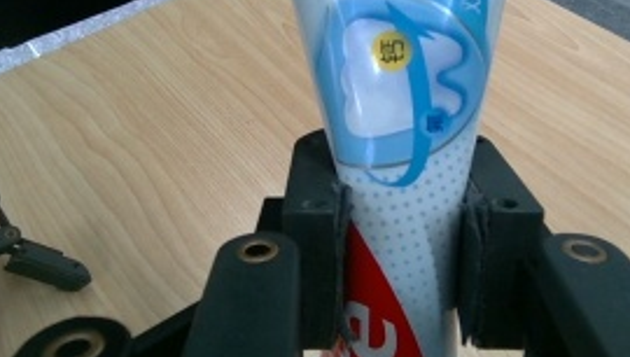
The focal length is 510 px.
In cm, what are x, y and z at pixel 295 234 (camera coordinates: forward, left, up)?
(7.5, 0.3, -0.8)

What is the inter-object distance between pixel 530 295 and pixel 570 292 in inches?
0.49

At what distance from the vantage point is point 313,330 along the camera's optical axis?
81mm

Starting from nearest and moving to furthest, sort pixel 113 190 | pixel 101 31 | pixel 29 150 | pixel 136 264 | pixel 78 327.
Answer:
pixel 78 327 → pixel 136 264 → pixel 113 190 → pixel 29 150 → pixel 101 31

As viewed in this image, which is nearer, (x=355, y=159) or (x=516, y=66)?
(x=355, y=159)

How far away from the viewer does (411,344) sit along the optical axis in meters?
0.083

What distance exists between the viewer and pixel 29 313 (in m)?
0.297

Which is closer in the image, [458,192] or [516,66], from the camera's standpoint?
[458,192]

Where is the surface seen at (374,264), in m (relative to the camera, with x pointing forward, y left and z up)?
(0.081, -0.010, -0.014)

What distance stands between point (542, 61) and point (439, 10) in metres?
0.364

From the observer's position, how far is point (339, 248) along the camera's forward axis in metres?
0.077

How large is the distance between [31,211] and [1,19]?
0.912 meters

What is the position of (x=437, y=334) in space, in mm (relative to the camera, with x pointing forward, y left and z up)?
(84, -20, -26)

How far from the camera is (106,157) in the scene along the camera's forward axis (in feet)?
1.178

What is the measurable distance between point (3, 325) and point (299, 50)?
272 millimetres

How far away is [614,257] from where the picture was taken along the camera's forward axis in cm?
6.8

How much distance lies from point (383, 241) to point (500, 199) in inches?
0.75

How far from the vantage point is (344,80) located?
75 mm

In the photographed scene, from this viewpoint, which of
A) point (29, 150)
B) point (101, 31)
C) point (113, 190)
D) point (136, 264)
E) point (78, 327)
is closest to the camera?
point (78, 327)

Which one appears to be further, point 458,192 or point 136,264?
point 136,264

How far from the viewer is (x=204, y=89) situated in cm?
39.2

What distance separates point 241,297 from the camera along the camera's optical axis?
62 mm
